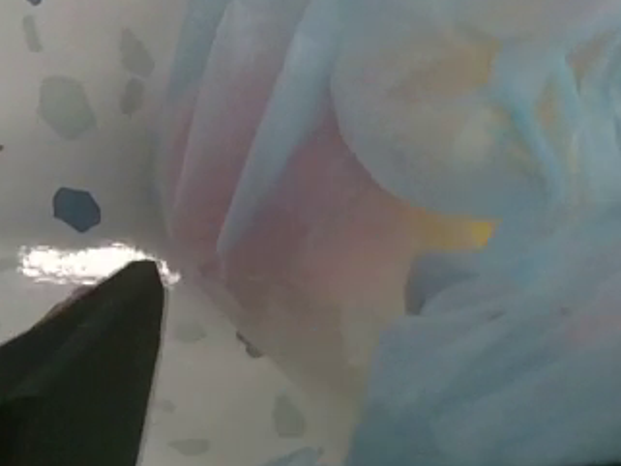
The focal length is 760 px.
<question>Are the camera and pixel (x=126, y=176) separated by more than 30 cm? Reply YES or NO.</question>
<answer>NO</answer>
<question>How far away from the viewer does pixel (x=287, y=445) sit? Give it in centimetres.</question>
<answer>Approx. 28.1 cm</answer>
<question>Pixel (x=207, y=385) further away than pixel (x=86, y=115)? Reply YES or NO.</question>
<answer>YES</answer>
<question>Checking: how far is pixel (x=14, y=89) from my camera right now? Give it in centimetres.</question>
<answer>Approx. 21.5 cm</answer>
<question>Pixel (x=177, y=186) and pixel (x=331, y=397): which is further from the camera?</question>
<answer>Pixel (x=331, y=397)</answer>
